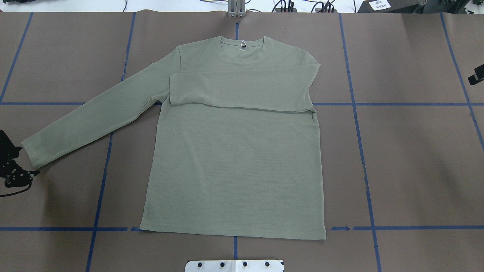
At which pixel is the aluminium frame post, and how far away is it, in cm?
(236, 8), 98.9 cm
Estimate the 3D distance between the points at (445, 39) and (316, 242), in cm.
92.1
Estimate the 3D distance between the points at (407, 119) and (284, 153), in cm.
43.9
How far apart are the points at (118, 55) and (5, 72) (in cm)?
39.0
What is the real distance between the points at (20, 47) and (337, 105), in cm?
116.4
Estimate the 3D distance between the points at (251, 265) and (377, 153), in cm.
51.9
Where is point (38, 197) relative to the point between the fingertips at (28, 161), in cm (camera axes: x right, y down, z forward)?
3.4, 10.6, -0.7
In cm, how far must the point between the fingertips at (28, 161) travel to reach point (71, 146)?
11.9
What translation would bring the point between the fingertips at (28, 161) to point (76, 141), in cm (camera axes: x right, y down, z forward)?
11.2, -5.8, 4.8
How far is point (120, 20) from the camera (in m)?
1.02
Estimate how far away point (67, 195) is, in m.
0.79
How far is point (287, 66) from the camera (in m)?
0.95
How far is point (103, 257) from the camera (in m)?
0.73
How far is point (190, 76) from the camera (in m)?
0.93
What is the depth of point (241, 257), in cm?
72.9
